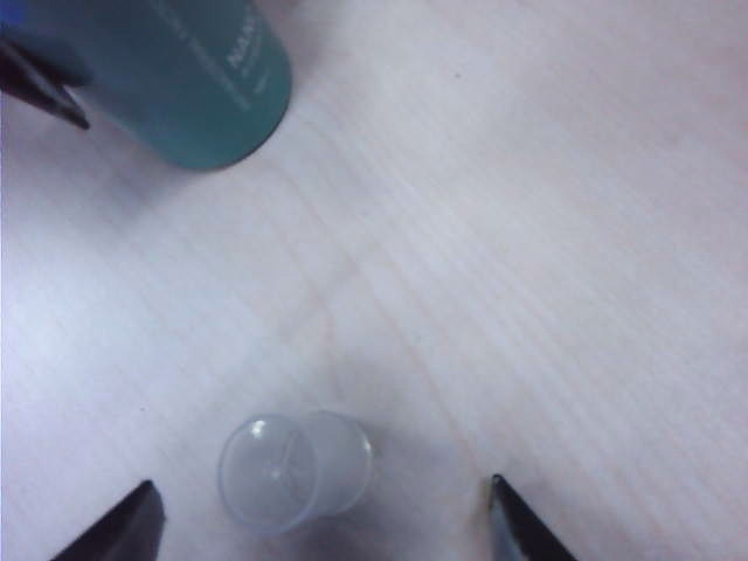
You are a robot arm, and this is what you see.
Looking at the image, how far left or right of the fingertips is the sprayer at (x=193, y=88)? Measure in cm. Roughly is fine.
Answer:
3 left
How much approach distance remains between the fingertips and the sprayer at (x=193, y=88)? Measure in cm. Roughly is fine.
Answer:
6
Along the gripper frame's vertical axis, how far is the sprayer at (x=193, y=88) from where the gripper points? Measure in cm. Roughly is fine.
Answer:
6 up
